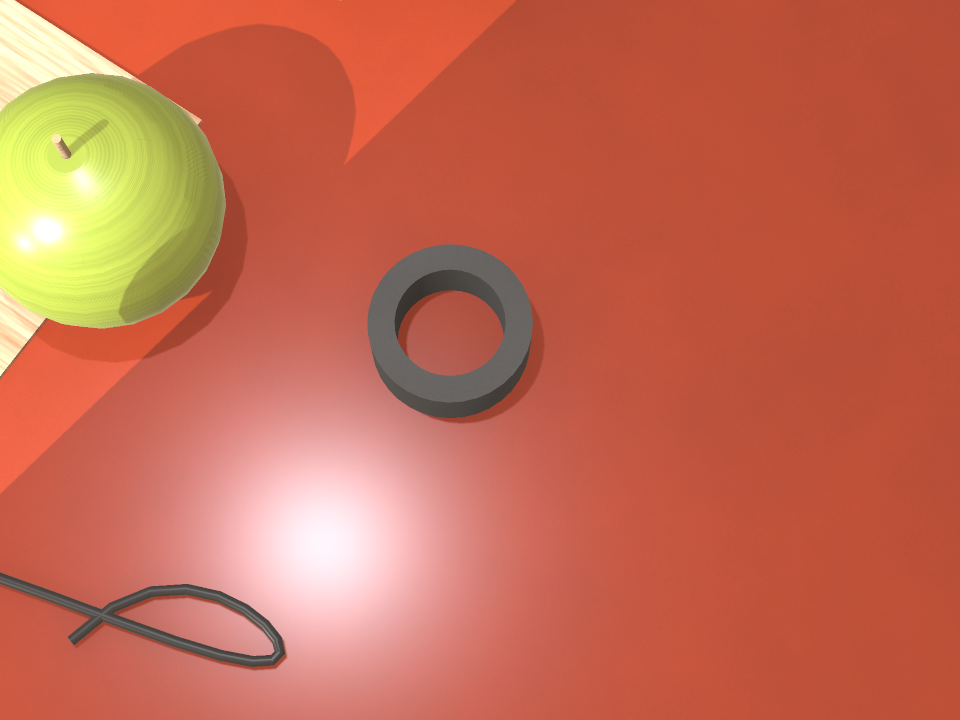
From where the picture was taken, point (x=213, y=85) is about 47.1 cm away.
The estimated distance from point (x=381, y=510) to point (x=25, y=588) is 10.3 cm.
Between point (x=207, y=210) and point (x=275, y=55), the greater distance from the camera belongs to point (x=275, y=55).
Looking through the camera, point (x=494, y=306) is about 44.6 cm away.
